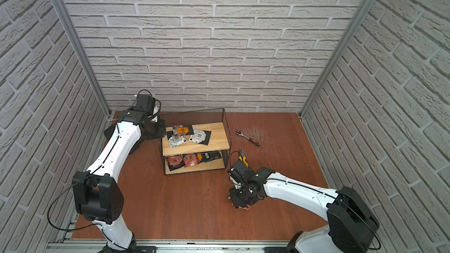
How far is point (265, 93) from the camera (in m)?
1.17
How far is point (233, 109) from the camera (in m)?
1.26
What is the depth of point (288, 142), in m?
1.11
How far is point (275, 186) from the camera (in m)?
0.57
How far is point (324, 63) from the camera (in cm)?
101.1
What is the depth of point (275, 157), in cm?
104.2
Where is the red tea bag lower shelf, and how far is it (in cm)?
(172, 160), 99.4 cm
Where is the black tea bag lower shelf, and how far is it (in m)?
(206, 156), 1.009 m
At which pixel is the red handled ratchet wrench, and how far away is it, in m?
(238, 131), 1.120 m
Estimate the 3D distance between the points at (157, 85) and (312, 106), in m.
0.90
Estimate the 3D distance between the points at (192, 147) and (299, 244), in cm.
50.3
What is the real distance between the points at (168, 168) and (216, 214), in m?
0.29
